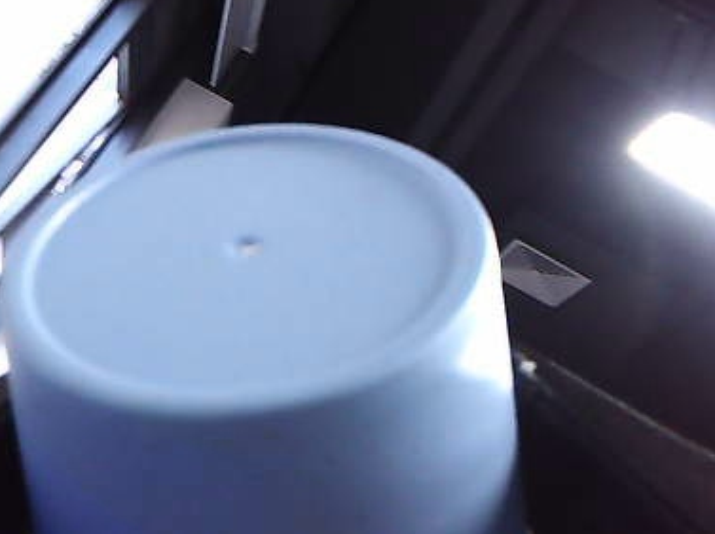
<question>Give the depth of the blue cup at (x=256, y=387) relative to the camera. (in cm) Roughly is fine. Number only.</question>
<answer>8</answer>
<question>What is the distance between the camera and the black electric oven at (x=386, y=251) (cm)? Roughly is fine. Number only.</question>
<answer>black electric oven not visible</answer>
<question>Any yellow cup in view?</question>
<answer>nope</answer>
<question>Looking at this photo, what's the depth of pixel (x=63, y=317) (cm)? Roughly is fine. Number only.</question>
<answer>9</answer>
